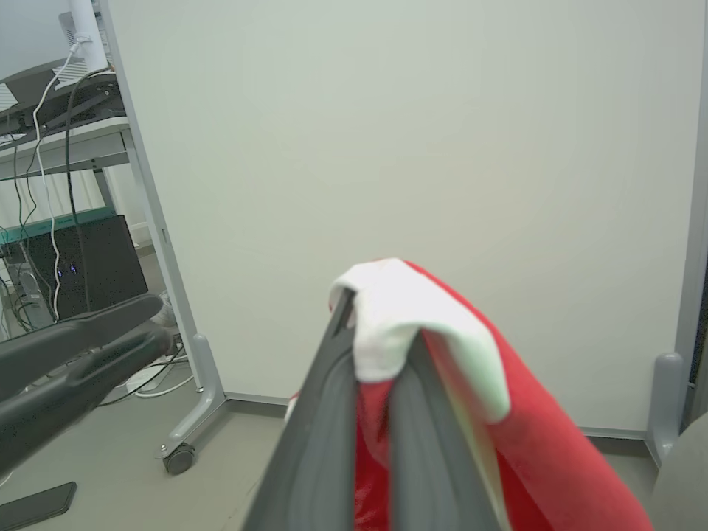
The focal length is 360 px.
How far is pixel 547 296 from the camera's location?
586 millimetres

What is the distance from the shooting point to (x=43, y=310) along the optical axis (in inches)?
63.84

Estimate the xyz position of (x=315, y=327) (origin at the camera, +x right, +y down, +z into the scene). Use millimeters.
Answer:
(-82, 130, 775)

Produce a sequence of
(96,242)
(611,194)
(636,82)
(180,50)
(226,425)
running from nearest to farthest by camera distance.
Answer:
1. (636,82)
2. (611,194)
3. (180,50)
4. (226,425)
5. (96,242)

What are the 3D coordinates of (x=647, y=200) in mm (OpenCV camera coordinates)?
(424, -95, 490)

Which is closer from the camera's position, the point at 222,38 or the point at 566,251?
the point at 566,251

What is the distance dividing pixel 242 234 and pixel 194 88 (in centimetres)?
28.6

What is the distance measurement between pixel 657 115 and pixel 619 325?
32.3 centimetres

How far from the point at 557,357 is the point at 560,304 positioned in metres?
0.104

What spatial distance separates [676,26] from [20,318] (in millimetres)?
2325

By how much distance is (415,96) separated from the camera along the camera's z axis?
0.556 m

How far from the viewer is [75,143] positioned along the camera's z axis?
92.5 centimetres

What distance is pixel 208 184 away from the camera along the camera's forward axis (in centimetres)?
74.9

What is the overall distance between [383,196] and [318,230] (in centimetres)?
14.7

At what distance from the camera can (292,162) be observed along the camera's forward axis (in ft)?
2.189

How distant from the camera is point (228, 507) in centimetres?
70.6

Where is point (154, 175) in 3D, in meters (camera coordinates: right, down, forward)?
(-0.426, -0.192, 0.791)

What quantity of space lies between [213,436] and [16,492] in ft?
1.463

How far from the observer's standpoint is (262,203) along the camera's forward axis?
0.719 metres

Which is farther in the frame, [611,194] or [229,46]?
[229,46]

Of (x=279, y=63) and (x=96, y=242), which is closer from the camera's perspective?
(x=279, y=63)

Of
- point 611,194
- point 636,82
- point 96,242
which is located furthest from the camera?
point 96,242

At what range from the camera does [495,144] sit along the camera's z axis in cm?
53.8
